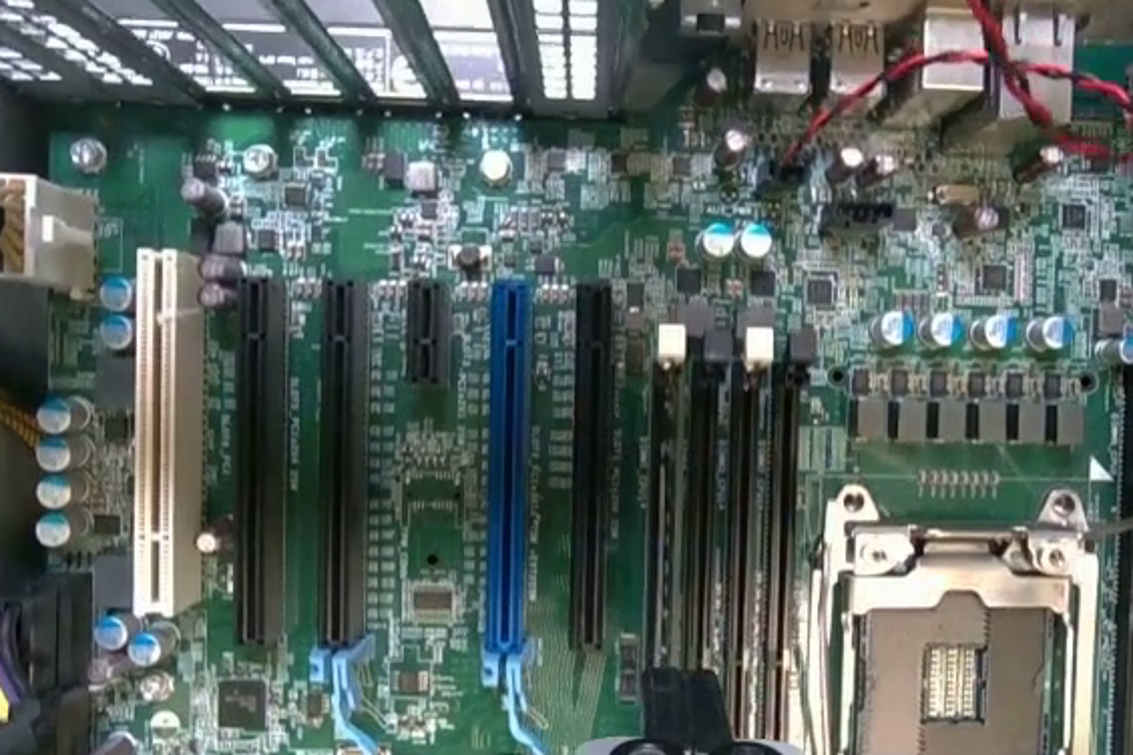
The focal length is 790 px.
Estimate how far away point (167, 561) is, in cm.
18.3
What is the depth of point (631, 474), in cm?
20.1
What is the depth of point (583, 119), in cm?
20.1
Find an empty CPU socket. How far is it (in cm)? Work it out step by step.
Pixel: (961, 659)
Edges: (834, 642), (1095, 651)
Size in pixels = √((1095 − 834)² + (651 − 642)²) = 261 px
Real size ≈ 7.1 cm
Distance from the camera = focal length × real size / size in pixels = 790 × 7.1 / 261 = 21.5 cm
